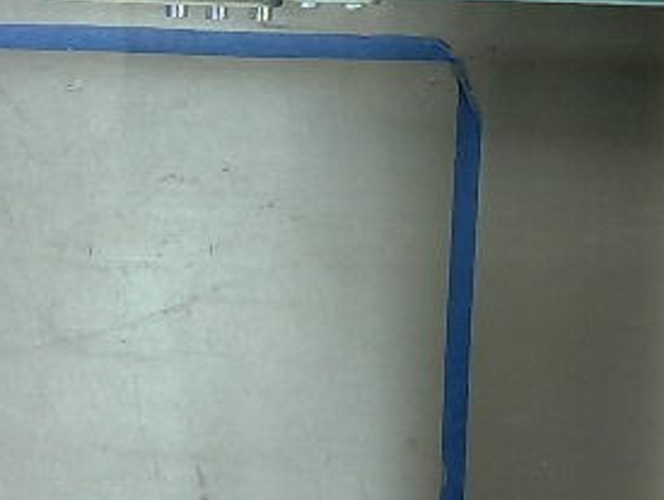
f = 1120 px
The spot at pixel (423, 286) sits 0.457 m from the camera.
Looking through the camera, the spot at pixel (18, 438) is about 0.478 m away.
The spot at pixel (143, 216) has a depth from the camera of 0.454 m.
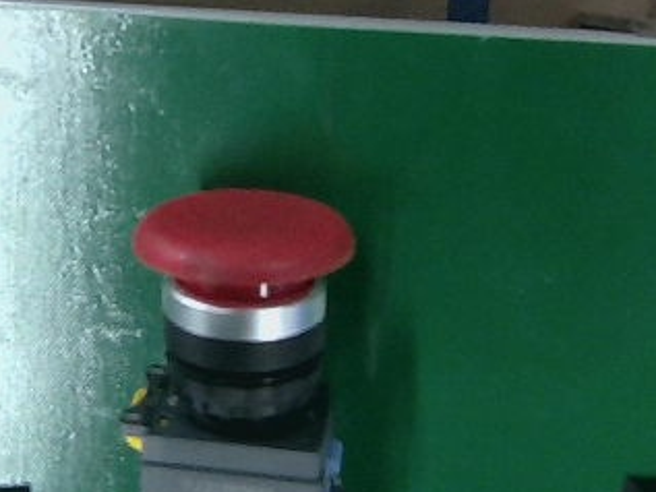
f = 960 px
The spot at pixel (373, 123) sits 0.184 m from the camera.
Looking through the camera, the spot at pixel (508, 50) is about 0.178 m away.
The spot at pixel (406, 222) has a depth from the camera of 0.188 m.
